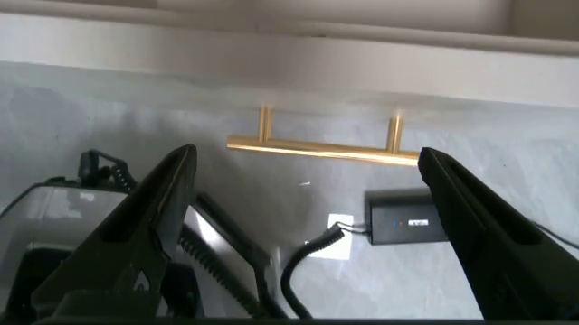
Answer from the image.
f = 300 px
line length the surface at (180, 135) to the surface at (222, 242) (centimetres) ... 41
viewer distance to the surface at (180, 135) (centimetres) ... 70
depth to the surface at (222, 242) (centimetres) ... 37
